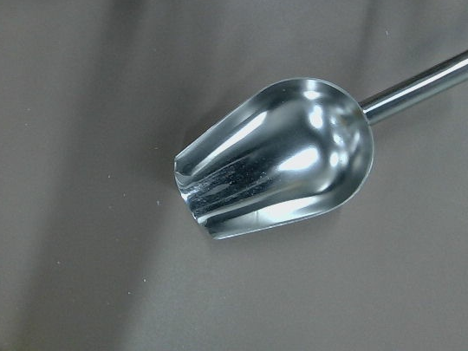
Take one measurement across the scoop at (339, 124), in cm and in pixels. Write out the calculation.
Real span ~ 7.7 cm
Edges: (329, 82), (357, 190)
Span in the image = sqrt((357 - 329)**2 + (190 - 82)**2) = 112 px
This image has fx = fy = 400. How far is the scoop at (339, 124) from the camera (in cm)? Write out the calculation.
Distance = focal length * real span / span in the image = 400 * 7.7 / 112 = 27.5 cm
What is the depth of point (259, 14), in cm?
31.3
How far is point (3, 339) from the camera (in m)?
0.32
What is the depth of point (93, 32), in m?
0.31
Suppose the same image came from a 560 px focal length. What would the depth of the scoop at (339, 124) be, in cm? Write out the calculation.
Distance = focal length * real span / span in the image = 560 * 7.7 / 112 = 38.5 cm
